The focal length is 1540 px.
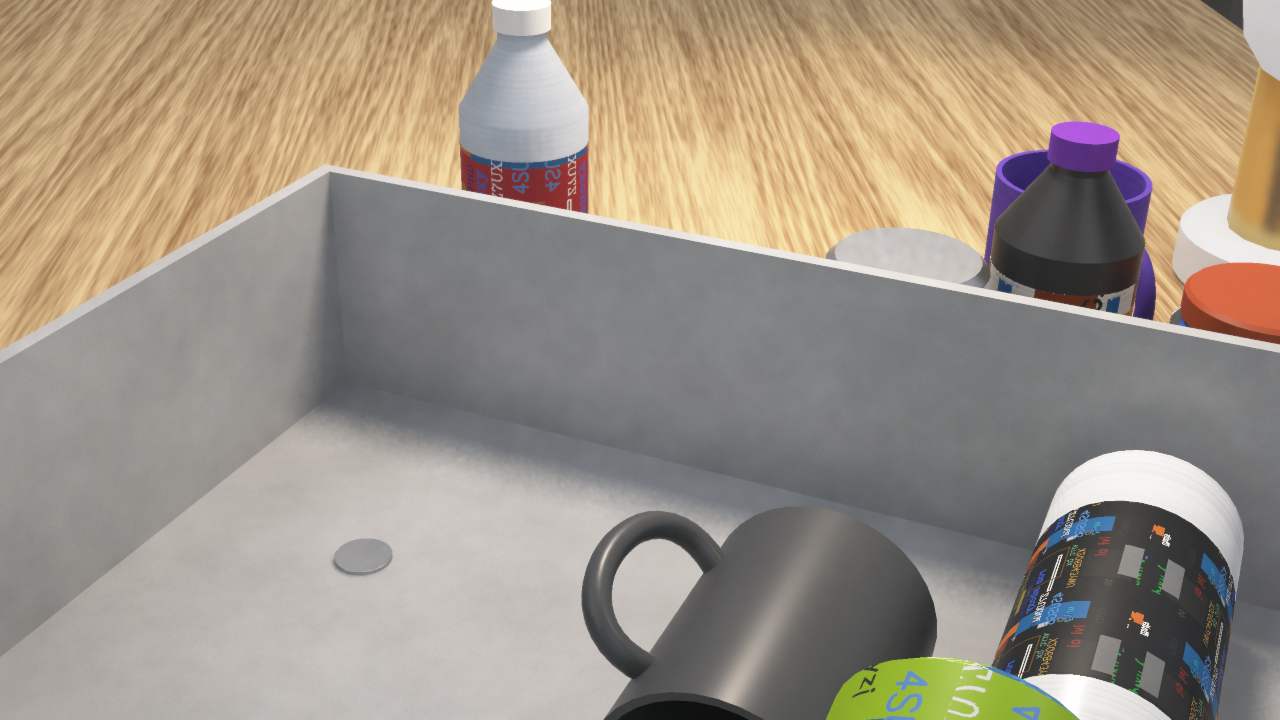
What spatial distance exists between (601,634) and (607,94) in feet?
2.613

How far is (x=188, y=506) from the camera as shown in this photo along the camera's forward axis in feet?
2.285

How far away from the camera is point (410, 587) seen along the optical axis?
0.647 m

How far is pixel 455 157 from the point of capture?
1.099 meters

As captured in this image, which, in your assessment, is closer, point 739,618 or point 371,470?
point 739,618

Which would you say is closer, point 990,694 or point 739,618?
point 990,694

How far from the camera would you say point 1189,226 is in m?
0.923

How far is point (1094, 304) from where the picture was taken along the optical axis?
2.281 ft

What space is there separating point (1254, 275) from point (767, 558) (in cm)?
32.6

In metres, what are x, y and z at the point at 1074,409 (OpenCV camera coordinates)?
(0.181, 0.021, 0.641)

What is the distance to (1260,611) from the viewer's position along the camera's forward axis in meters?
0.643

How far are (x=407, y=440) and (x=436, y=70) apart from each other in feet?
1.951

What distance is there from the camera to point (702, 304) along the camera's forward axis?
693 millimetres

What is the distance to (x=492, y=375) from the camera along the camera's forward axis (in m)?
0.760

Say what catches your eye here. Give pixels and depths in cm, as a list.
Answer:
- mug (762, 616): 49.4 cm

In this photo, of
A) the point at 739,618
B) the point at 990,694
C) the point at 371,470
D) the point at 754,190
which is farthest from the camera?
the point at 754,190

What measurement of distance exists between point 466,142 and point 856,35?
0.671 m

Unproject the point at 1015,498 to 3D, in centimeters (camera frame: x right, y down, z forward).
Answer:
(16.4, 6.0, 67.1)
